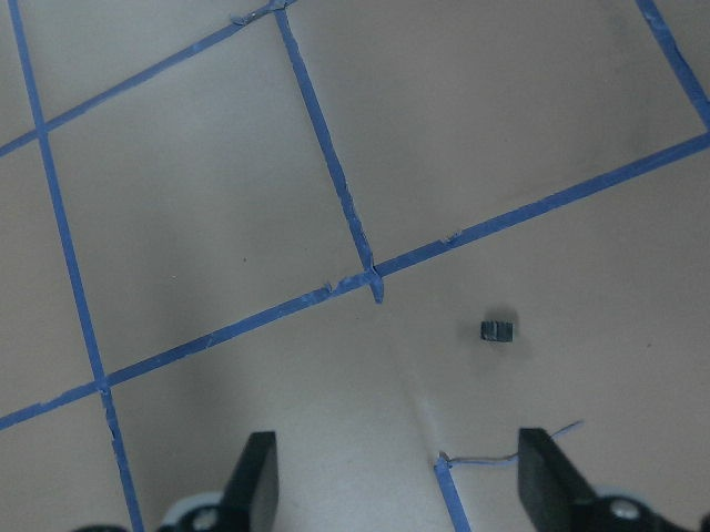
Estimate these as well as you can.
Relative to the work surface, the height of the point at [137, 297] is 0 mm.
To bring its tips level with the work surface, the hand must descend 205 mm.
